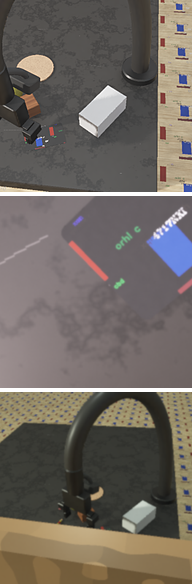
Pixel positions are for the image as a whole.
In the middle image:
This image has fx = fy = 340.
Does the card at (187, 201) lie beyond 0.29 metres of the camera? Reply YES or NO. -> NO
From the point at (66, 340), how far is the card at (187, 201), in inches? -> approx 3.1 inches
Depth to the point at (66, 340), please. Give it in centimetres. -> I'd estimate 15.5 centimetres.
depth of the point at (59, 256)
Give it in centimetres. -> 14.2 centimetres or so.
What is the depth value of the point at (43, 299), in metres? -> It's 0.149 metres away.
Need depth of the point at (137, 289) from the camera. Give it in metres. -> 0.145 metres, roughly.
